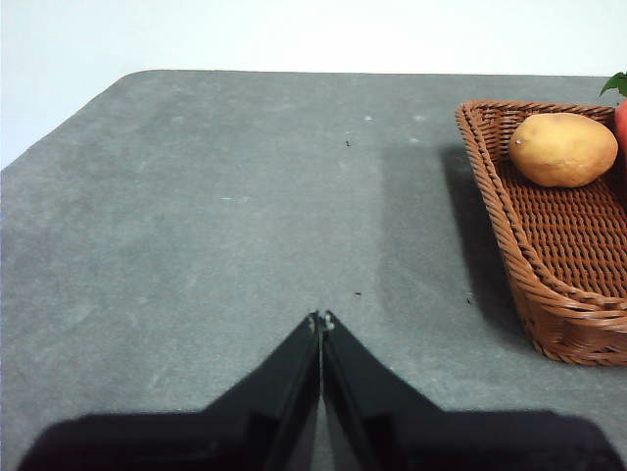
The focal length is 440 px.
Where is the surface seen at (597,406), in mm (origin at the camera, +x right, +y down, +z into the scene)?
(142, 88, 230)

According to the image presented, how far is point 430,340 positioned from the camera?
0.265m

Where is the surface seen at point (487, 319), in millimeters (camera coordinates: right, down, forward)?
(104, 52, 279)

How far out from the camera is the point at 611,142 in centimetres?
36.4

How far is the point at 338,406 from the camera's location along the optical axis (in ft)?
0.312

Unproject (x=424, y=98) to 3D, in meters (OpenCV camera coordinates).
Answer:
(0.143, -0.190, 0.615)

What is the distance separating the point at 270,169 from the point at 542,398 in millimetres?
304

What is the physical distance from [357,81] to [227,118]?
9.03 inches

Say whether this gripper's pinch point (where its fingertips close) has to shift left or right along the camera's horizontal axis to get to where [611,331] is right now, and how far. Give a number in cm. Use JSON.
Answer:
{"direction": "right", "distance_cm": 13.2}

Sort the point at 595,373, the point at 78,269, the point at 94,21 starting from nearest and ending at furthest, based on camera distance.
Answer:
the point at 595,373 < the point at 78,269 < the point at 94,21

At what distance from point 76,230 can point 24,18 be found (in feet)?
1.717

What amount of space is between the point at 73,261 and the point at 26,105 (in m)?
0.570

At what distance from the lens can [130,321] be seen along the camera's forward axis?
27.4 centimetres

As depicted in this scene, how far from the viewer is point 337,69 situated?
0.710 m

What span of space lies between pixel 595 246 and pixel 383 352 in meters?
0.185

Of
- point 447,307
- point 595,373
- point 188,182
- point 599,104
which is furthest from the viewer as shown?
point 599,104

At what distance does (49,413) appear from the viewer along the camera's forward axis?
0.731 ft

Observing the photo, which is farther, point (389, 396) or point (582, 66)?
point (582, 66)

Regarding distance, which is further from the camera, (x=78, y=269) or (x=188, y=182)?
(x=188, y=182)

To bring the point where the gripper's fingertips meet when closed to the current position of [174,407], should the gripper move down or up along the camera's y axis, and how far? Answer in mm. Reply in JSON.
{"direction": "down", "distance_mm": 60}

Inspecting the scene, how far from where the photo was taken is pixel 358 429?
76 mm

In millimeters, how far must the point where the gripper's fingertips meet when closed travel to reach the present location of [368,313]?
154

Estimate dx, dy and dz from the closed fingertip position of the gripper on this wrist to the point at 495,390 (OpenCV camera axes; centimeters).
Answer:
(9.3, 5.5, 10.5)

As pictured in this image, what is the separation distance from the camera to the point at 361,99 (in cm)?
60.8

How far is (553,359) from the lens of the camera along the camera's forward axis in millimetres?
254

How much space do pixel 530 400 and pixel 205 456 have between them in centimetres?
22.6

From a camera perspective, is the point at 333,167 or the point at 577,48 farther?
the point at 577,48
